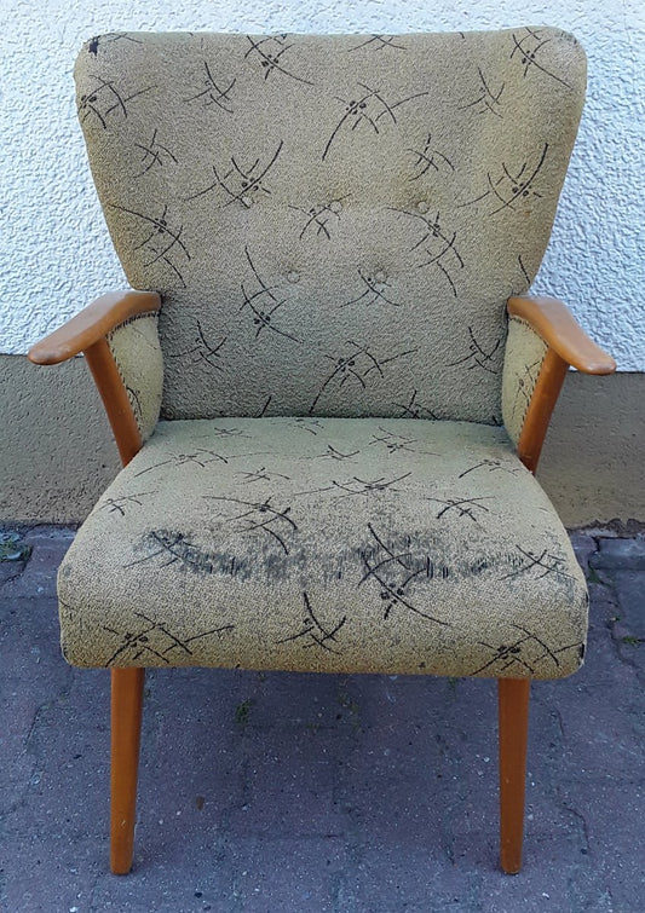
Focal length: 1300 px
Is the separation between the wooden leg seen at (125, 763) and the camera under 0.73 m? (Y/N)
N
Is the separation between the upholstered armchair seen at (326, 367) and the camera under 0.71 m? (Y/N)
N
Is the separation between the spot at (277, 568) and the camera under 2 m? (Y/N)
Y
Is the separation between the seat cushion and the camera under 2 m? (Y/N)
Y
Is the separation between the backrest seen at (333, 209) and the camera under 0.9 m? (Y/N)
N
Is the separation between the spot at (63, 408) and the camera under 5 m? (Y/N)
Y
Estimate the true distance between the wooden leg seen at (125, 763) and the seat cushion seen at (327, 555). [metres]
Looks like 0.33 m.
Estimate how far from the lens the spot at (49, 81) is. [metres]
I'd say 1.85 m.
